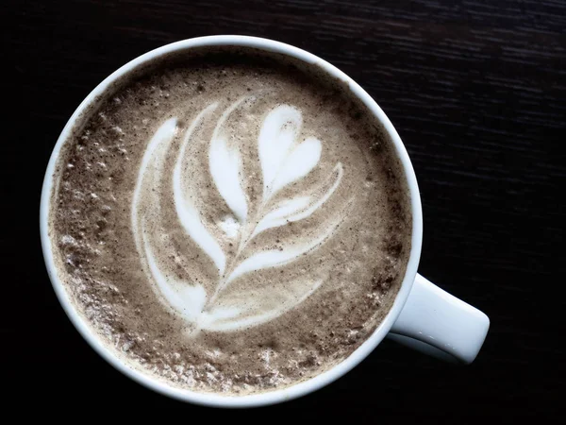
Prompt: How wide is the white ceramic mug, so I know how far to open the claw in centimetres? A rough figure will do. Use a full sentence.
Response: The white ceramic mug is roughly 9 cm across.

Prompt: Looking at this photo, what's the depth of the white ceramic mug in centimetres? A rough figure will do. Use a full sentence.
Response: From where the picture was taken, the white ceramic mug is about 23 cm away.

